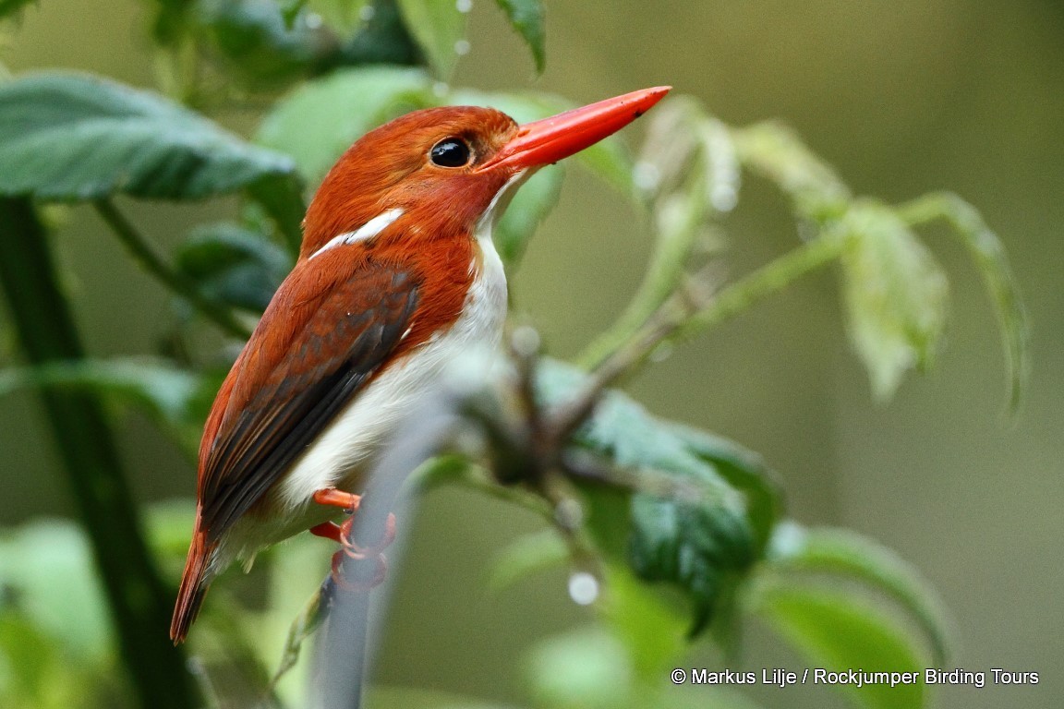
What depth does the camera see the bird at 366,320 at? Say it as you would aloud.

thirty centimetres

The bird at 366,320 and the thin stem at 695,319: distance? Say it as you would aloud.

eight centimetres

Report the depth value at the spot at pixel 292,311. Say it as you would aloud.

twenty-nine centimetres

